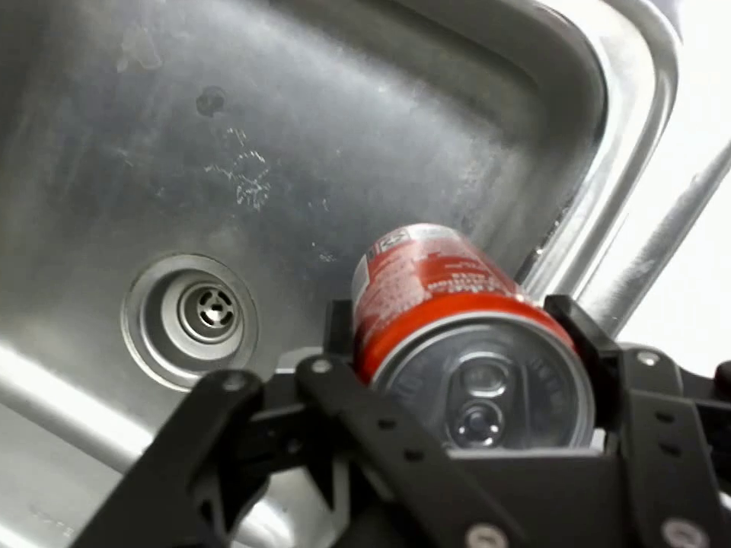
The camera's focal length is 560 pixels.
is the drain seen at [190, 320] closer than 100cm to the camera Yep
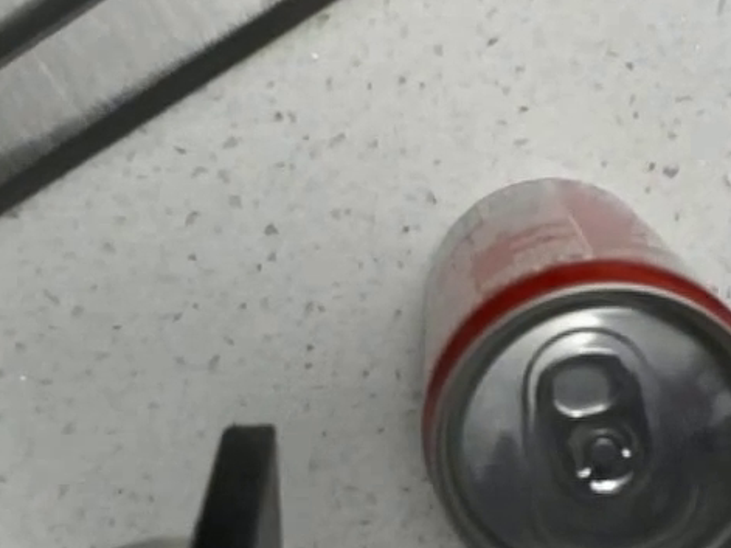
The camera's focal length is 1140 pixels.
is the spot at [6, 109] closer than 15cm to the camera Nope
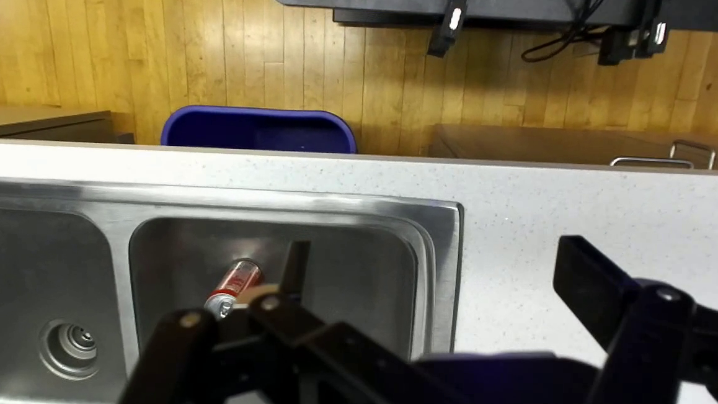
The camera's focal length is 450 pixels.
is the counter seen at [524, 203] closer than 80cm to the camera Yep
